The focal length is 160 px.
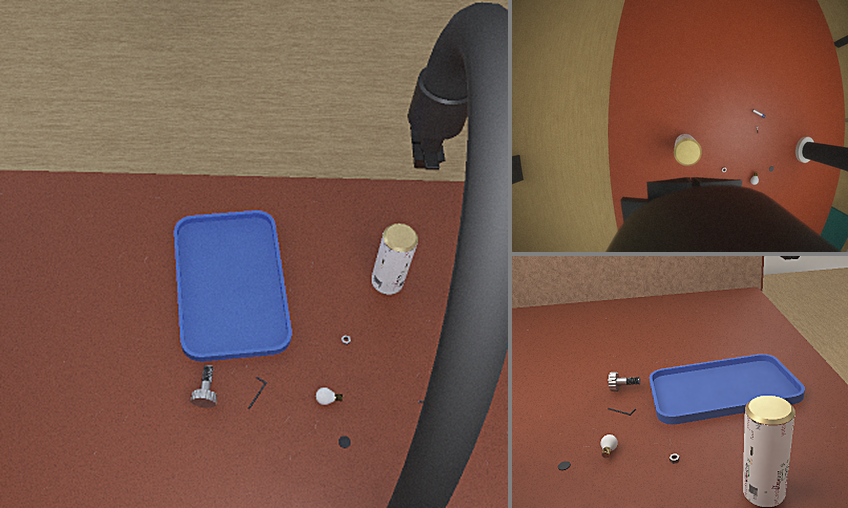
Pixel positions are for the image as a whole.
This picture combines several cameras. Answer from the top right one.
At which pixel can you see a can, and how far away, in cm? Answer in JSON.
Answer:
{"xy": [687, 150], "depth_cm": 28.6}

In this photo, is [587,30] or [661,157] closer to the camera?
[661,157]

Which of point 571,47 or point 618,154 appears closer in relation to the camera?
point 618,154

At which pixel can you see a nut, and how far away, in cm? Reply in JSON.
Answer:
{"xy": [724, 170], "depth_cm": 41.8}

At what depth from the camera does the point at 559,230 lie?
1311 mm

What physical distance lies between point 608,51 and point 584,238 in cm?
214.1

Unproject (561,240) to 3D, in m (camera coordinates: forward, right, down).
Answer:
(1.313, -1.647, 1.589)

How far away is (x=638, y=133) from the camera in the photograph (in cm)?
41.9

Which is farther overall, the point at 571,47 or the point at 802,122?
the point at 571,47

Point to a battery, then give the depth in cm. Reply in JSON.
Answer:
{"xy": [758, 113], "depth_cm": 41.0}

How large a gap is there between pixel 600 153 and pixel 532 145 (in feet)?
3.466

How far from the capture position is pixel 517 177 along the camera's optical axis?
3.876 feet

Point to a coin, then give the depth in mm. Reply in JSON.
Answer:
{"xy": [771, 168], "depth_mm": 422}

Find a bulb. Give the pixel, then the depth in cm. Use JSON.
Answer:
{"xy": [754, 178], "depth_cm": 40.2}

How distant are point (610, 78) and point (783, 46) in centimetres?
133.6

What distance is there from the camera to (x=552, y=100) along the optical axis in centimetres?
128.5

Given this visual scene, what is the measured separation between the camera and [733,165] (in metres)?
0.422

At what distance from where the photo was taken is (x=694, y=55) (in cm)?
41.6

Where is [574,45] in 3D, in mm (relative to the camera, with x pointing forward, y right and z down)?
(1277, -1153, -878)

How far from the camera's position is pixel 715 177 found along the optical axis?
0.423m

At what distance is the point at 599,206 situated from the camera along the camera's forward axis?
51.50 inches

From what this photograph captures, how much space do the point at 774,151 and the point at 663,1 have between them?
0.613 m
